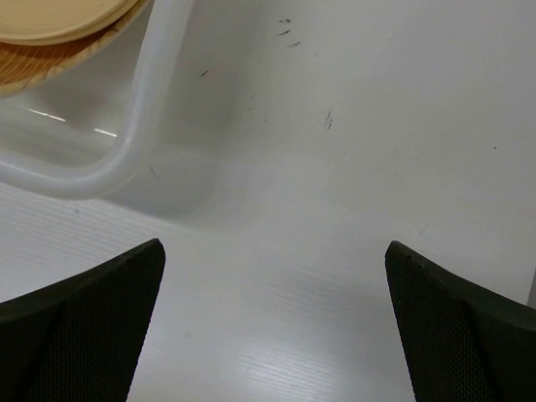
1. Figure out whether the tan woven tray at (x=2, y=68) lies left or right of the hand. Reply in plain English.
Aligning the TCP with the tan woven tray requires a shift to the left.
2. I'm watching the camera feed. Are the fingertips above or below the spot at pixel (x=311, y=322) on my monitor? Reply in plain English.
In the picture, the fingertips are above the spot at pixel (x=311, y=322).
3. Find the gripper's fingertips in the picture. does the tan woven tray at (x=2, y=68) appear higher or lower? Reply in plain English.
The tan woven tray at (x=2, y=68) is higher in the picture.
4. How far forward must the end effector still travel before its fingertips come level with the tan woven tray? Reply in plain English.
The remaining forward travel before the fingers are even with the tan woven tray is 16.1 centimetres.
